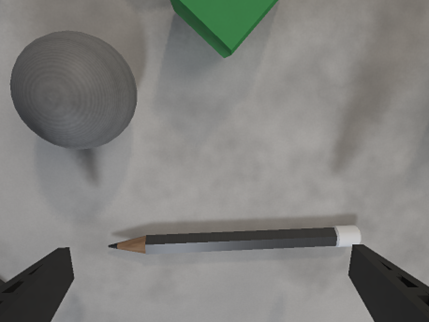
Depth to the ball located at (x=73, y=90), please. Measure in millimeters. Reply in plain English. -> The ball located at (x=73, y=90) sits about 87 millimetres away.
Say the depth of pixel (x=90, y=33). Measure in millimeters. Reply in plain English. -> Depth: 118 millimetres.
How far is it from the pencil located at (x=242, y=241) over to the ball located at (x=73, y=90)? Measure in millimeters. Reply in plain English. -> Best guess: 92 millimetres.
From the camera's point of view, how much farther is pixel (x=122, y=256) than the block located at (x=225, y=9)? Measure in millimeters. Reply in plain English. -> by 56 millimetres
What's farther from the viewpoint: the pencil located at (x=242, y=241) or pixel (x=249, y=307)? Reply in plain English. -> Pixel (x=249, y=307) is the farther one.
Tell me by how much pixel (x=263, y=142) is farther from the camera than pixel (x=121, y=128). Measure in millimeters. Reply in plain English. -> About 30 millimetres.
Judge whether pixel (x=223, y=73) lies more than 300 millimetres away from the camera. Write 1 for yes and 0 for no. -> 0
